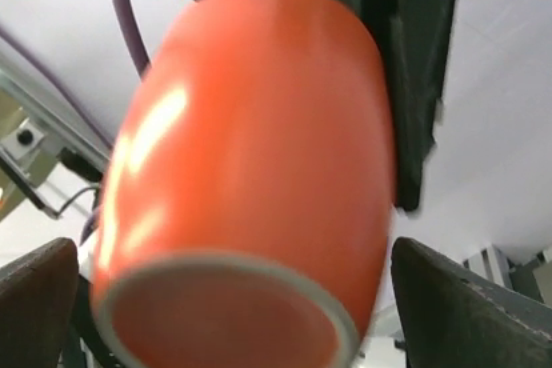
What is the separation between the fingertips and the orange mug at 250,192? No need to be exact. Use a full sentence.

The separation between the fingertips and the orange mug at 250,192 measures 0.05 metres.

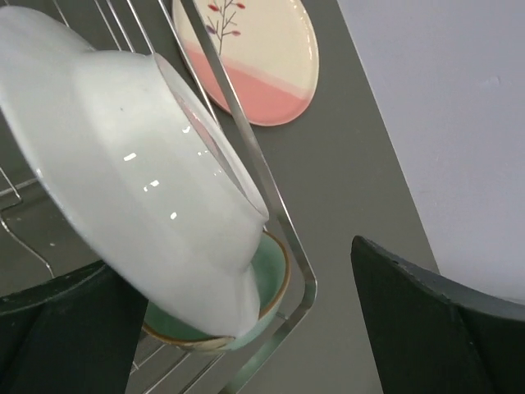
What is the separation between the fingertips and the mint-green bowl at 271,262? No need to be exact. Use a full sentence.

The separation between the fingertips and the mint-green bowl at 271,262 measures 0.11 metres.

